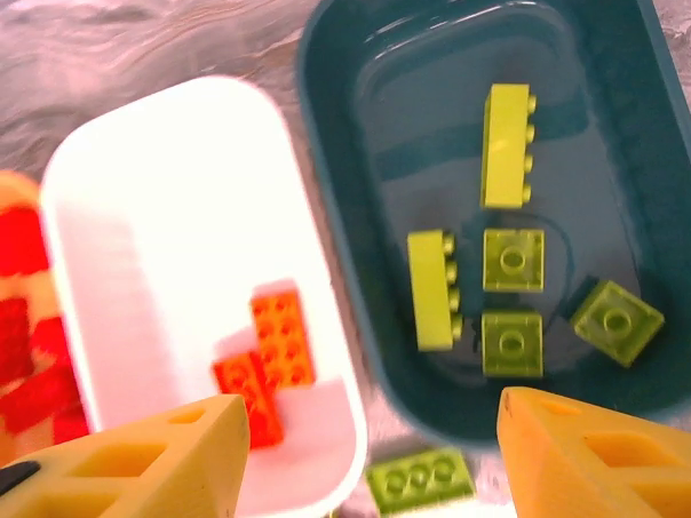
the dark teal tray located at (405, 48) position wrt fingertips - right 23 millimetres, then up 64 millimetres, then forward 225 millimetres
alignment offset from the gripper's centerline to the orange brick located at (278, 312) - left 58 millimetres, then down 92 millimetres
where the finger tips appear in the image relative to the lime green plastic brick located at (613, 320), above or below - below
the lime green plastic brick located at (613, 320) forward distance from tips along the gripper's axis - 125 millimetres
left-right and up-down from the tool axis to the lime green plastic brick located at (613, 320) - right 129 millimetres, then down 65 millimetres
